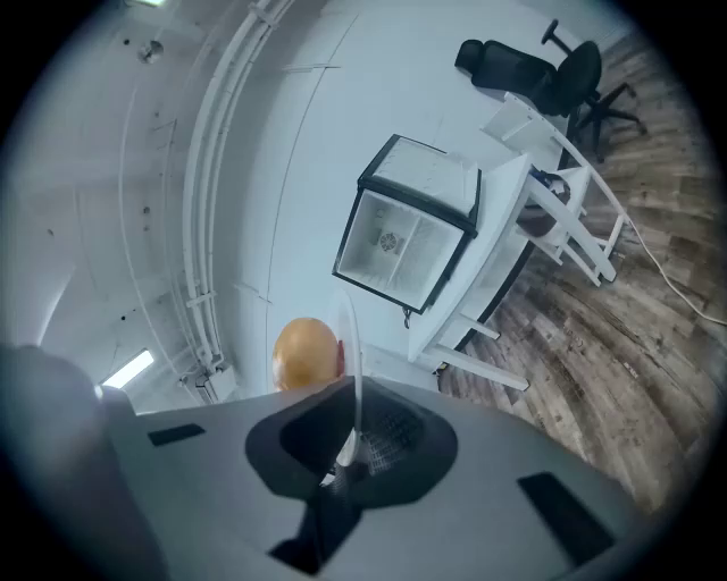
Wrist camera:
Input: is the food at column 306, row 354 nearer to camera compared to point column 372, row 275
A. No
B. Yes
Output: B
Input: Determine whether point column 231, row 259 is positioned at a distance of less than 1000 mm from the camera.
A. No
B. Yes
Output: A
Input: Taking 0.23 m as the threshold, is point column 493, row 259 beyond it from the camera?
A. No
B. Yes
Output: B
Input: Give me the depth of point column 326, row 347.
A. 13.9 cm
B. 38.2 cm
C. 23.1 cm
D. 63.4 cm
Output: A
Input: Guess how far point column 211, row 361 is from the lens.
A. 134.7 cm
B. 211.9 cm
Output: B
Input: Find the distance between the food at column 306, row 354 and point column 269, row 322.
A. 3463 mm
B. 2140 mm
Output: B
